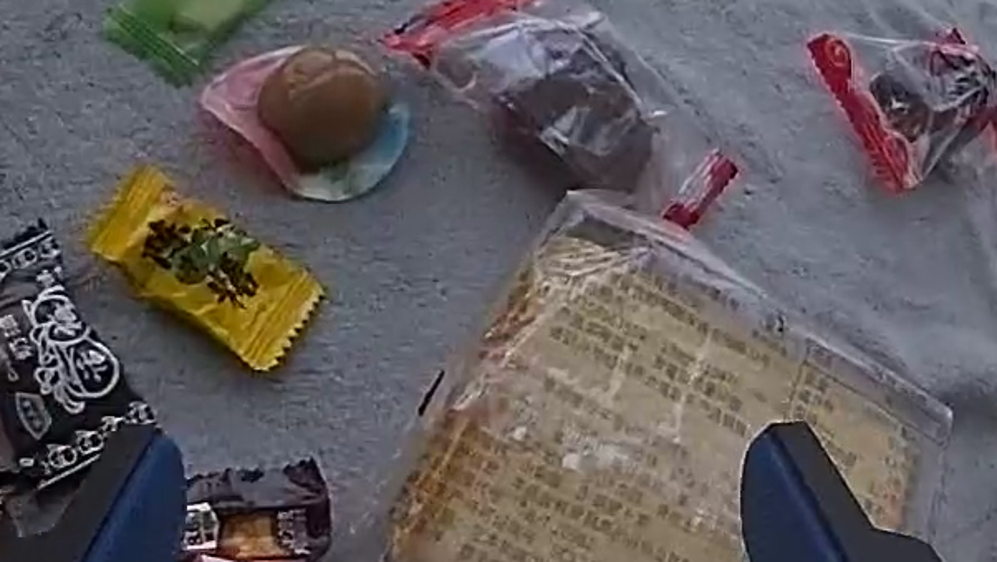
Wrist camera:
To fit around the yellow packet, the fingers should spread 2.2 cm.
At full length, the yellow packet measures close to 4.7 cm.
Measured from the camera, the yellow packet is 19.6 cm away.
